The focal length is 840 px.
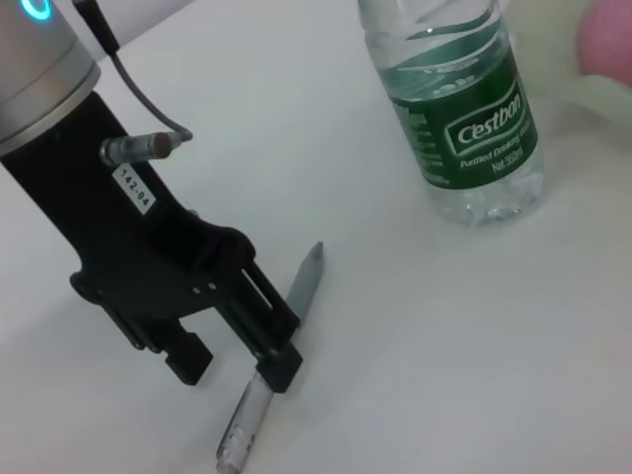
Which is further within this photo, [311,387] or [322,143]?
[322,143]

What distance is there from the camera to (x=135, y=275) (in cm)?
33.2

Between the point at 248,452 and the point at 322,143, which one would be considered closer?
the point at 248,452

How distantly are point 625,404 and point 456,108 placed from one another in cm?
14.0

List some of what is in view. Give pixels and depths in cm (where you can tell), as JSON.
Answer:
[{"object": "clear pen", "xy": [261, 398]}, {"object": "bottle", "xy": [453, 92], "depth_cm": 36.2}]

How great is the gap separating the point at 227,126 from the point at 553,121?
0.813ft

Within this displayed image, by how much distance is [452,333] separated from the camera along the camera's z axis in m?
0.374

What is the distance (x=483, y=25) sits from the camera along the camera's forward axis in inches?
13.88

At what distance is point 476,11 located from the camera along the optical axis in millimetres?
350

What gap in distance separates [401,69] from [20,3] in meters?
0.160

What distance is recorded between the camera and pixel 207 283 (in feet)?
1.070

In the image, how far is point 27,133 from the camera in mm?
289

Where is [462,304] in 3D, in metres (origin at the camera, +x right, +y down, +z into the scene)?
(0.067, 0.031, 0.385)

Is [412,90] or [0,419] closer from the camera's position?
[412,90]

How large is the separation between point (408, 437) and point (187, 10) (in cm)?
60.2

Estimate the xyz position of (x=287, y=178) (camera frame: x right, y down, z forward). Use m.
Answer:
(-0.018, -0.037, 0.527)

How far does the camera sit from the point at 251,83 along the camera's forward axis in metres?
0.650

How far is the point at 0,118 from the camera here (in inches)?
11.17
